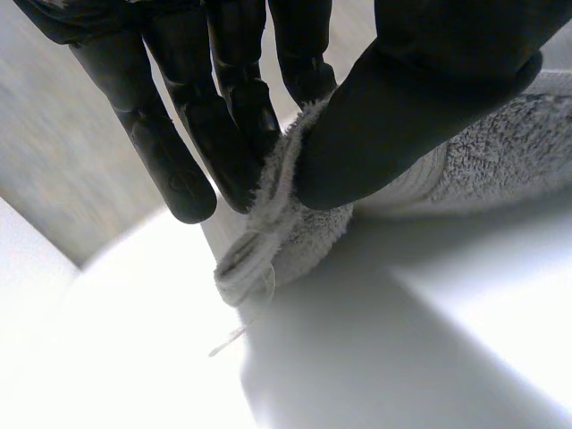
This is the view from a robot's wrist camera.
Input: Identify the one closer to the camera: the spot at pixel <14, 239> or the spot at pixel <52, 234>.
Output: Between the spot at pixel <14, 239> and the spot at pixel <52, 234>, the one closer to the camera is the spot at pixel <14, 239>.
Input: Identify the one closer to the camera: the spot at pixel <21, 292> or the spot at pixel <94, 155>.
Output: Between the spot at pixel <21, 292> and the spot at pixel <94, 155>, the one closer to the camera is the spot at pixel <21, 292>.
Input: How far from the camera would you say the spot at pixel <19, 248> is?
Output: Along the camera's viewing axis, the spot at pixel <19, 248> is 519 mm out.
Input: Now find how far the spot at pixel <14, 239> is from the spot at pixel <19, 248>.
Output: Straight-line distance, the spot at pixel <19, 248> to the spot at pixel <14, 239>: 17 mm.
Input: Estimate the distance between the camera and the spot at pixel <45, 46>.
Output: The camera is separated from the spot at pixel <45, 46> by 511 mm.
Input: What's the depth of the spot at pixel <62, 140> in this frame?
Output: Judging by eye, the spot at pixel <62, 140> is 560 mm from the camera.
